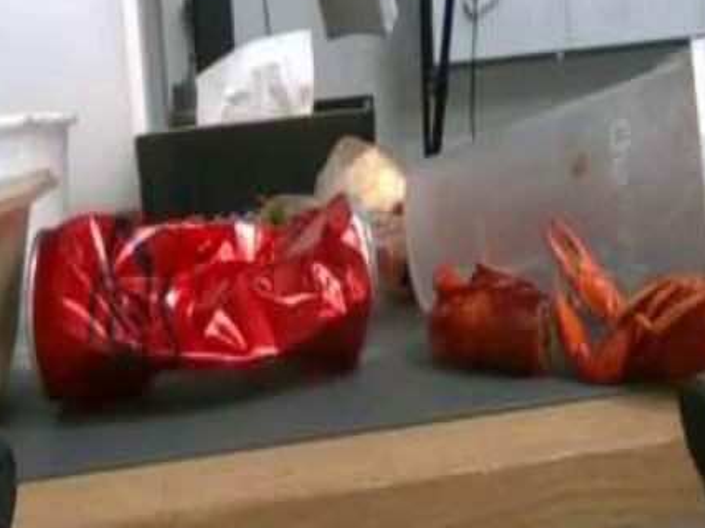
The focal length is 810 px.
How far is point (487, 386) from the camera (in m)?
0.30
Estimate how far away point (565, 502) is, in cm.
24.5
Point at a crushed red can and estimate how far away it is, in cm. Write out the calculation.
Location: (139, 301)
Endpoints: (31, 314), (372, 289)
Apparent size = sqrt((372 - 31)**2 + (314 - 289)**2) = 342 px
Real size ~ 12.9 cm
Depth = focal length * real size / apparent size = 810 * 12.9 / 342 = 30.6 cm
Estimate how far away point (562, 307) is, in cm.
30.8
